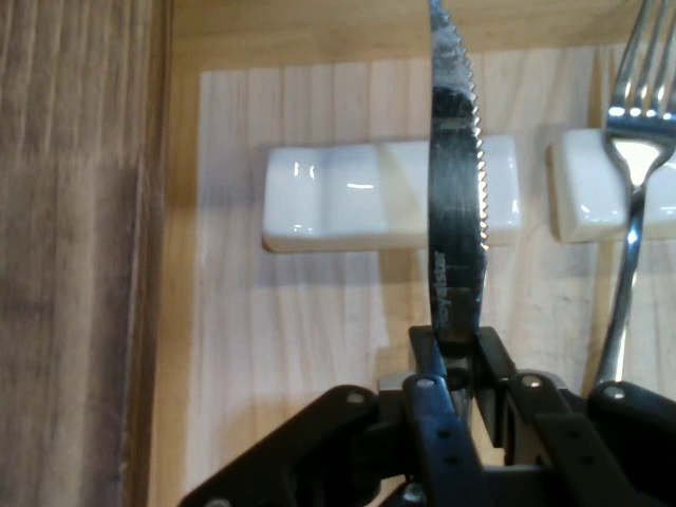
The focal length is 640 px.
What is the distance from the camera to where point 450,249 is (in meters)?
0.17

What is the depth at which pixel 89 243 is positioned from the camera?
0.572ft

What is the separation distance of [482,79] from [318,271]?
11.2cm

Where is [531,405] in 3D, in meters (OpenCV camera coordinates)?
(0.038, 0.030, 0.128)

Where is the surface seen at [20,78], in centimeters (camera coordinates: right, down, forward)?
(-9.2, -5.1, 18.7)

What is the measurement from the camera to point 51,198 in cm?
17.8

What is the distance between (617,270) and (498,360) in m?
0.13

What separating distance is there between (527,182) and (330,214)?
0.280 feet

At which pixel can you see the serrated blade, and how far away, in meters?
(457,211), 0.166 meters

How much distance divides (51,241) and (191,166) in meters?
0.12

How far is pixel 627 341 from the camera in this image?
0.831ft

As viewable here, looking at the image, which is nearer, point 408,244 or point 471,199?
point 471,199

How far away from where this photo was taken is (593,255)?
0.858 feet

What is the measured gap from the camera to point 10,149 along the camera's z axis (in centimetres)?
18.3

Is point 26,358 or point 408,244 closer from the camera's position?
point 26,358

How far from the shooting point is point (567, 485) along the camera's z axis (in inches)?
3.74

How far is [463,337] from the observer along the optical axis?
173 millimetres

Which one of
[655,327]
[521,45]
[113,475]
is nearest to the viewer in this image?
[113,475]
